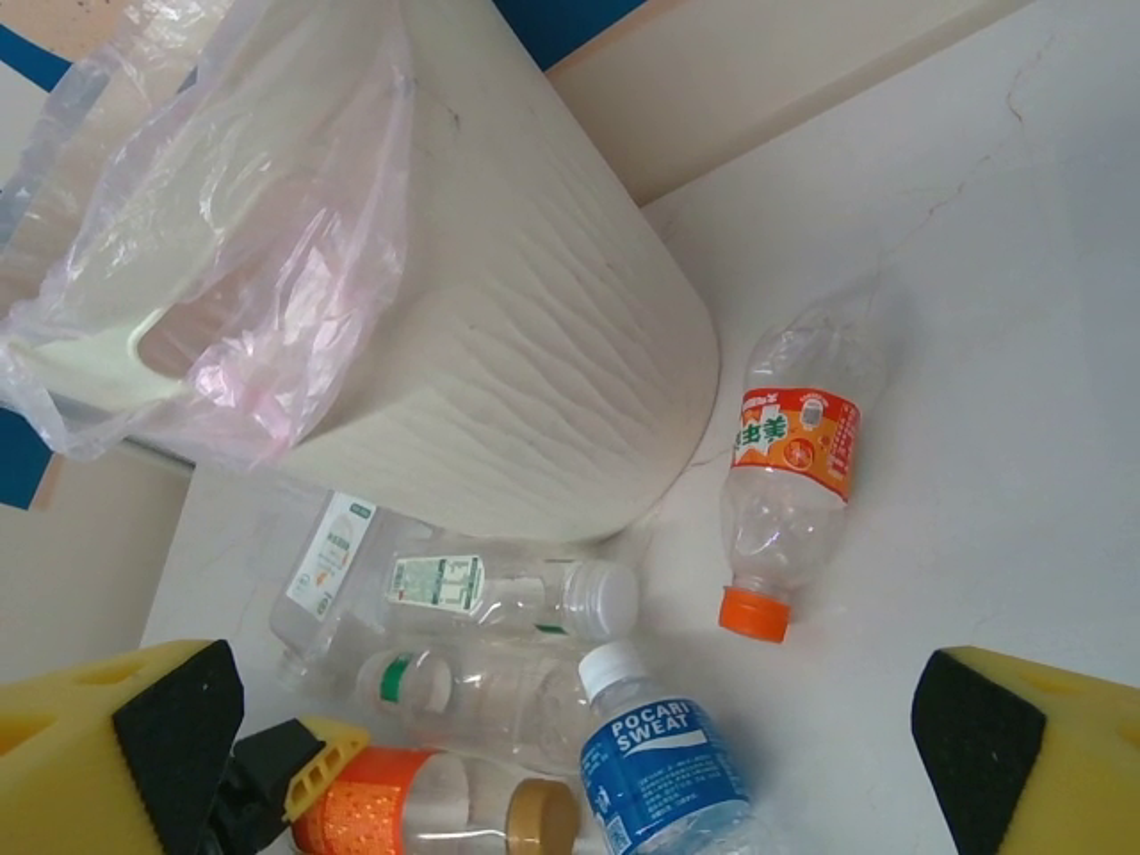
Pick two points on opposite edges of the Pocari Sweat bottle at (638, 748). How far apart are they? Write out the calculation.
Actual span ≈ 6.1 cm
Edge pixels: (582, 749), (725, 747)
Span in the image = √((725 - 582)² + (749 - 747)²) = 143 px
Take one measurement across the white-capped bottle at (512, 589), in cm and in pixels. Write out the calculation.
Actual span ≈ 4.9 cm
Edge pixels: (510, 635), (514, 546)
Span in the image = √((514 - 510)² + (635 - 546)²) = 89 px
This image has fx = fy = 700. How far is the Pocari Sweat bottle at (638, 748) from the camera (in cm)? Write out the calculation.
Distance from the camera = focal length × actual span / span in the image = 700 × 6.1 / 143 = 29.9 cm
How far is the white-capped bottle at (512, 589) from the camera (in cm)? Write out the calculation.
Distance from the camera = focal length × actual span / span in the image = 700 × 4.9 / 89 = 38.5 cm
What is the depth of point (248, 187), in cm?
20.0
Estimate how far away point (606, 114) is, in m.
0.47
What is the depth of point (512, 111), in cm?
27.0
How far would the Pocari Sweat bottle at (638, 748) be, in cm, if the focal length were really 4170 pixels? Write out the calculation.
Distance from the camera = focal length × actual span / span in the image = 4170 × 6.1 / 143 = 177.9 cm
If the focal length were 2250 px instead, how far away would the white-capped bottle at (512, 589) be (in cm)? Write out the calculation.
Distance from the camera = focal length × actual span / span in the image = 2250 × 4.9 / 89 = 123.9 cm
